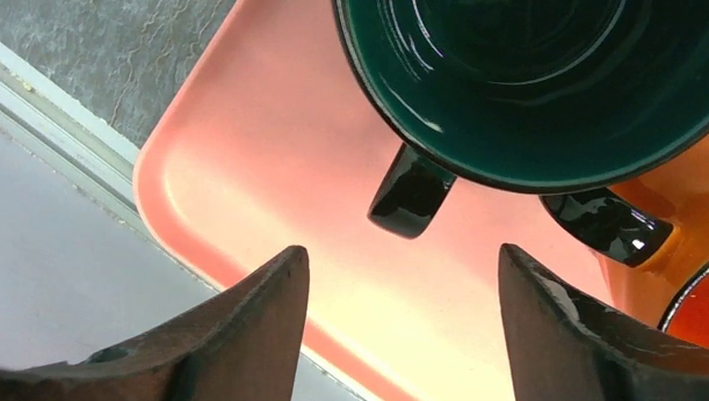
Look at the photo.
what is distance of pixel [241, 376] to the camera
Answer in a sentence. The camera sees pixel [241, 376] at a depth of 0.093 metres.
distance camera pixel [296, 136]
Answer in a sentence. Pixel [296, 136] lies at roughly 0.205 metres from the camera.
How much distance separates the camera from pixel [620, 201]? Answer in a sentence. The z-distance from the camera to pixel [620, 201] is 0.118 metres.
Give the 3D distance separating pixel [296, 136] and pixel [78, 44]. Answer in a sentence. The distance separating pixel [296, 136] and pixel [78, 44] is roughly 0.094 metres.
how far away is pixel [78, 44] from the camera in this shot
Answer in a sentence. In camera coordinates, pixel [78, 44] has a depth of 0.211 metres.
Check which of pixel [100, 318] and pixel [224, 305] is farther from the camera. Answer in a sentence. When pixel [100, 318] and pixel [224, 305] are compared by camera distance, the farther is pixel [100, 318].
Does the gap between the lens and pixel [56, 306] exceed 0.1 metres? yep
